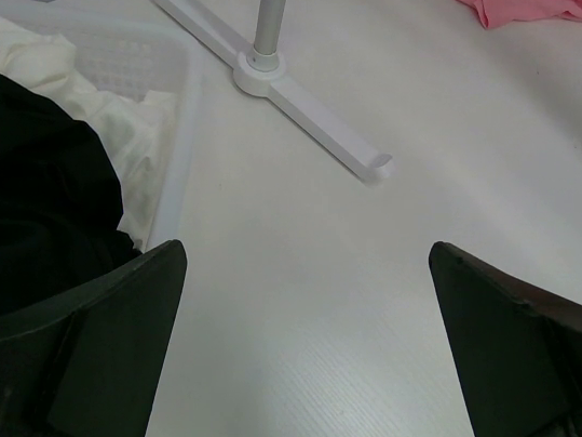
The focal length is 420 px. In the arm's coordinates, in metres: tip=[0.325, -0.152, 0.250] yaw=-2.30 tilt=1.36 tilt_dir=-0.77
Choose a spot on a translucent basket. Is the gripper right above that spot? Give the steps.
Translucent basket: pixel (127, 57)
Where the gripper would land: (264, 353)
Error right in the picture ≈ -0.141 m
Error up in the picture ≈ 0.230 m
Picture right, in the arm's axes = (cos(yaw), sin(yaw)) = (cos(-2.30), sin(-2.30)) = (-0.666, -0.746)
Picture up, in the arm's axes = (-sin(yaw), cos(yaw)) = (0.746, -0.666)
Move = error right × picture right + error up × picture up = -0.141 × (-0.666, -0.746) + 0.230 × (0.746, -0.666) = (0.265, -0.048) m
New position = tip + move = (0.325, -0.152) + (0.265, -0.048) = (0.590, -0.200) m
Distance to move = √(0.265² + (-0.048)²) = 0.269 m
Lined up (within 0.02 m)? 0.269 ≥ 0.02, so no
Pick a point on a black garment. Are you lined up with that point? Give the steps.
Black garment: pixel (44, 185)
Where the gripper would land: (264, 353)
Error right in the picture ≈ -0.152 m
Error up in the picture ≈ 0.079 m
Picture right, in the arm's axes = (cos(yaw), sin(yaw)) = (cos(-2.30), sin(-2.30)) = (-0.666, -0.746)
Picture up, in the arm's axes = (-sin(yaw), cos(yaw)) = (0.746, -0.666)
Move = error right × picture right + error up × picture up = -0.152 × (-0.666, -0.746) + 0.079 × (0.746, -0.666) = (0.160, 0.061) m
New position = tip + move = (0.325, -0.152) + (0.160, 0.061) = (0.485, -0.091) m
Distance to move = √(0.160² + 0.061²) = 0.171 m
Lined up (within 0.02 m)? 0.171 ≥ 0.02, so no
